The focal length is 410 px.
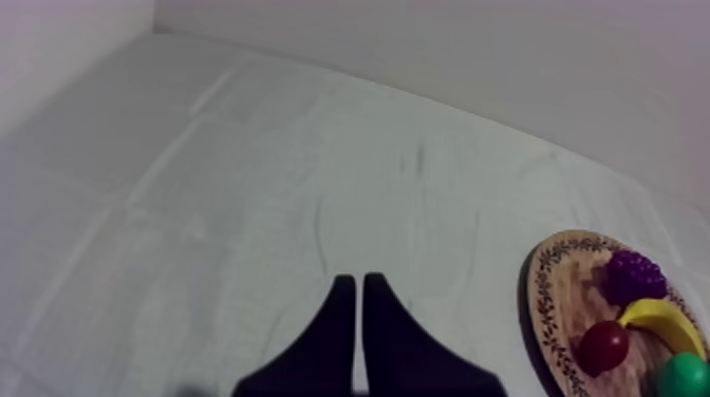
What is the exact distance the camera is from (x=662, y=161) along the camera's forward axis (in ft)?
2.175

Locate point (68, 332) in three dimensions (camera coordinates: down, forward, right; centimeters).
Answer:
(10.0, 24.6, -22.0)

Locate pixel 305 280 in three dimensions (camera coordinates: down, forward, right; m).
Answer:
(0.067, 0.342, -0.042)

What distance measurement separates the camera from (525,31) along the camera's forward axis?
0.574 meters

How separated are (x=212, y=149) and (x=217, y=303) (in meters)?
0.197

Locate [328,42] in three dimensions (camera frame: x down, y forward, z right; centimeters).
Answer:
(-26.1, 63.4, -4.4)

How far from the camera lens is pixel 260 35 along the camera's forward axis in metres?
0.635

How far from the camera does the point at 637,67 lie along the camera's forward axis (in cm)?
56.2

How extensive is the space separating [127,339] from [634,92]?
2.664 feet

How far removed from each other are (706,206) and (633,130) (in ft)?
1.127

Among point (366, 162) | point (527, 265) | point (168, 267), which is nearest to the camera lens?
point (168, 267)

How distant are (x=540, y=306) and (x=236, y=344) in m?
0.284

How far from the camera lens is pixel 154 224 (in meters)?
0.342

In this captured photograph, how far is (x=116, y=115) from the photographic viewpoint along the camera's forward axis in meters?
0.438

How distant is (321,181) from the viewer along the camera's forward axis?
439mm

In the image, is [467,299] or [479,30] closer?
[467,299]

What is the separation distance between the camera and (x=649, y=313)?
14.45 inches

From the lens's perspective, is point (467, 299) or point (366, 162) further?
point (366, 162)

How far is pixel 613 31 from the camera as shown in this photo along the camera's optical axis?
0.537 m

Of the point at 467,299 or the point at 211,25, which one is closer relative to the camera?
the point at 467,299

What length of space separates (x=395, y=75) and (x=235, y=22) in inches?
11.31

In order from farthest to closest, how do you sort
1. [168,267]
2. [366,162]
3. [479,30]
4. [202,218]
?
[479,30] > [366,162] > [202,218] > [168,267]

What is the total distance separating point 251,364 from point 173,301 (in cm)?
8.2
